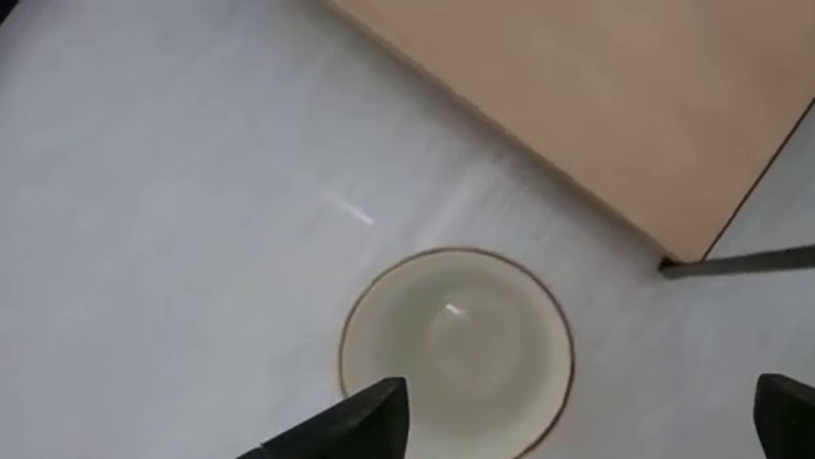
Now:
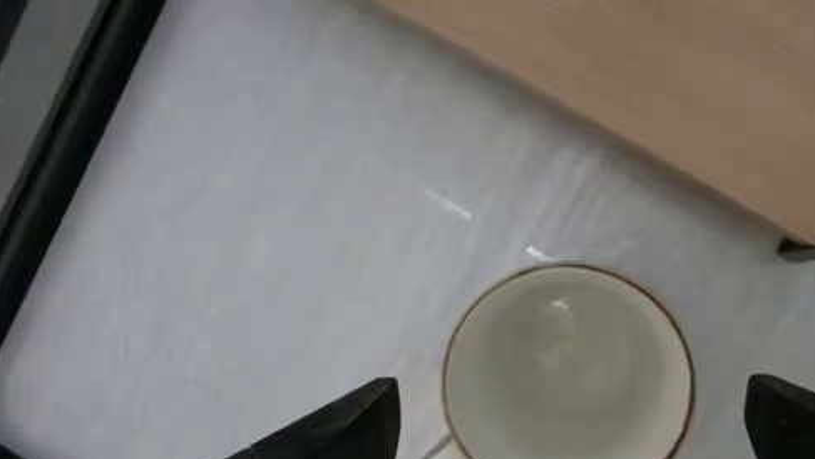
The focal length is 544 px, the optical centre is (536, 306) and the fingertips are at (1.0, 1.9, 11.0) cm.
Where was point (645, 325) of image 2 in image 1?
[536, 319]
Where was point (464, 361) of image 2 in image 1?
[359, 346]
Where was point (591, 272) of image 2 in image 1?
[492, 259]
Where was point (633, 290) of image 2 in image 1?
[529, 280]
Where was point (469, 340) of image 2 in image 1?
[366, 324]
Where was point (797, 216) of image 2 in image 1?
[674, 236]
